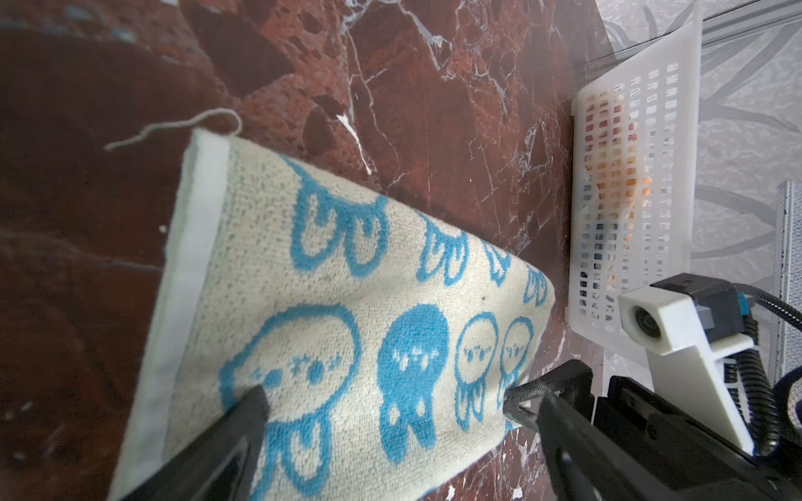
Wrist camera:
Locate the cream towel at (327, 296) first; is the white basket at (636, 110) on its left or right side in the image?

right

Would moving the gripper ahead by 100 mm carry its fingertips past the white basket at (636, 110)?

no

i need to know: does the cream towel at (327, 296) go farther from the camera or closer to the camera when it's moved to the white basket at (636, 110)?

farther

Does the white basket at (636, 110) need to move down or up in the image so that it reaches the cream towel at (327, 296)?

down

